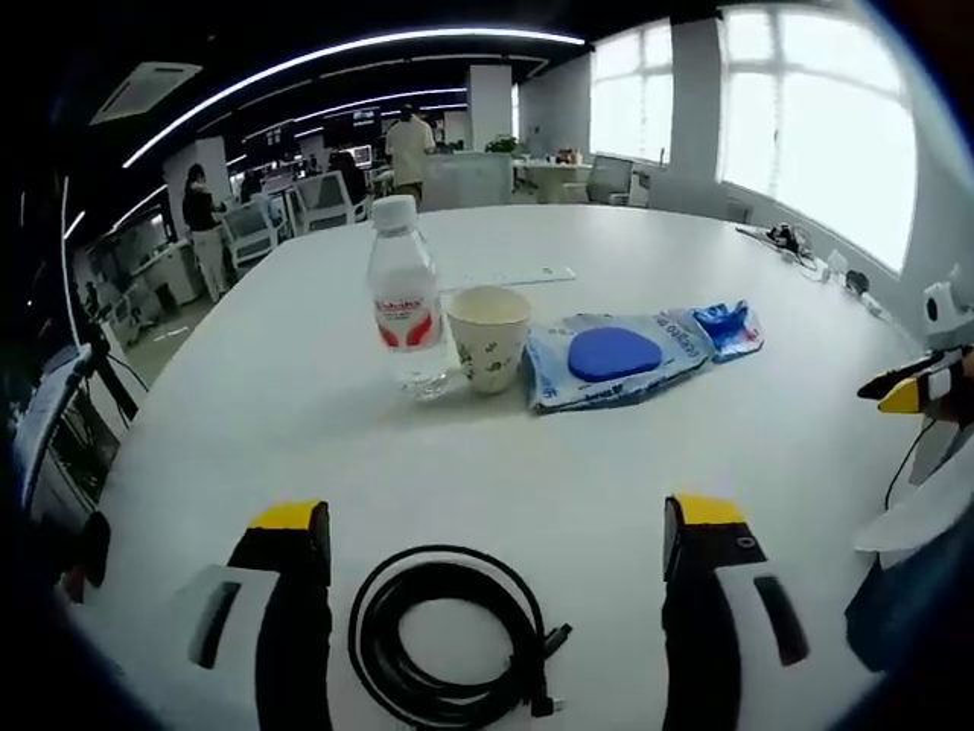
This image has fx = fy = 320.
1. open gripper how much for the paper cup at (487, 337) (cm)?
about 6.0 cm
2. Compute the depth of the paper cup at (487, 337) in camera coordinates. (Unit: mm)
about 249 mm
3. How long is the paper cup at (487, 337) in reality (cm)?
about 9.4 cm
